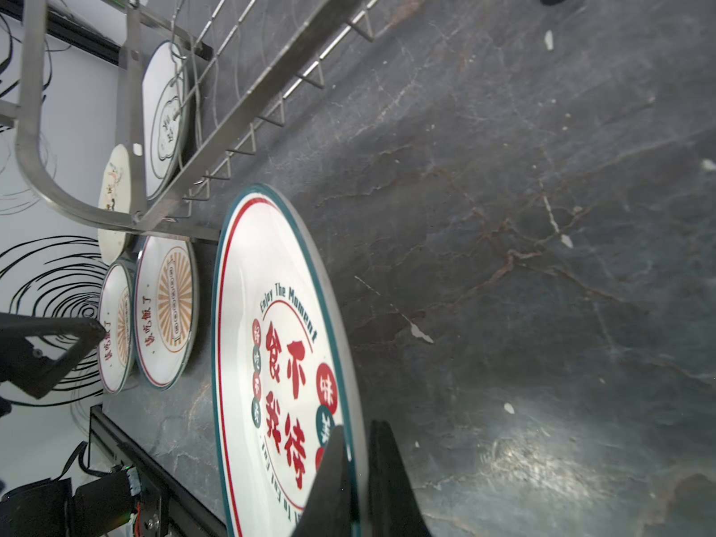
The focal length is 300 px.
Relative to the camera, point 250,103 sits at a depth of 15.1 cm.
In terms of distance to the camera, between point 408,448 and point 526,153 the larger belongs to point 408,448.
The depth of point 373,199 is 20.0 cm.
Looking at point 378,253 and point 579,145, what sits nearer the lens is point 579,145.
